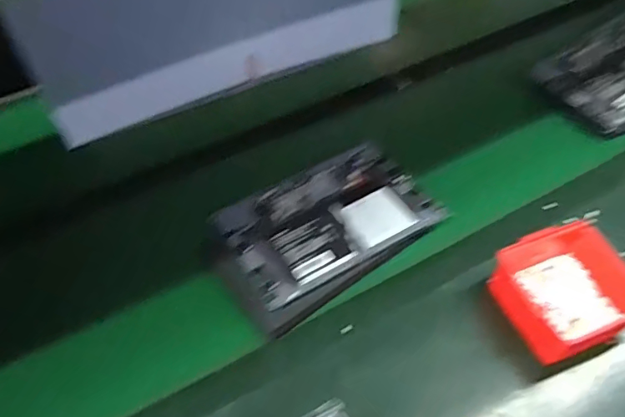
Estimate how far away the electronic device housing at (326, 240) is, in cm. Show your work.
Opposite edges: (228, 288), (400, 166)
Real size ≈ 26.8 cm
Size in pixels = √((400 - 228)² + (288 - 166)²) = 211 px
Focal length ≈ 500 px
Distance from the camera = focal length · real size / size in pixels = 500 · 26.8 / 211 = 63.5 cm
